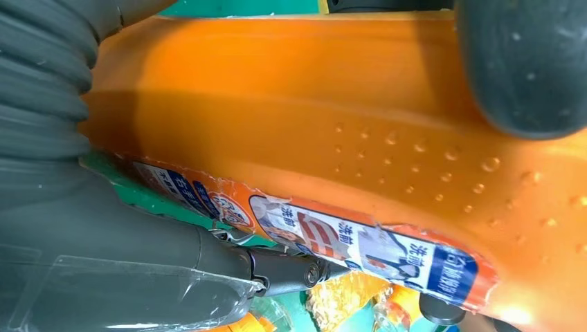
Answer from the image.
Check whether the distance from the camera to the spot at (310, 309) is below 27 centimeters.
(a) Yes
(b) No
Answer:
b
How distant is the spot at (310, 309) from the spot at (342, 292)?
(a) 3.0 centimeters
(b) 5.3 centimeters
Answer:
b
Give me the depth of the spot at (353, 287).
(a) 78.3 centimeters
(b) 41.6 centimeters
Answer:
b
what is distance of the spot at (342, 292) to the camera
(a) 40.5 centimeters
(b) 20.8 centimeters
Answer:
a
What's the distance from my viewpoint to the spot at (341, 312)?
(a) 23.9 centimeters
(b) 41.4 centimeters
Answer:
b
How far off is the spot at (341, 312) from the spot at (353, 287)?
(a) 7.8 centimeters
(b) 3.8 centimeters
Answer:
b
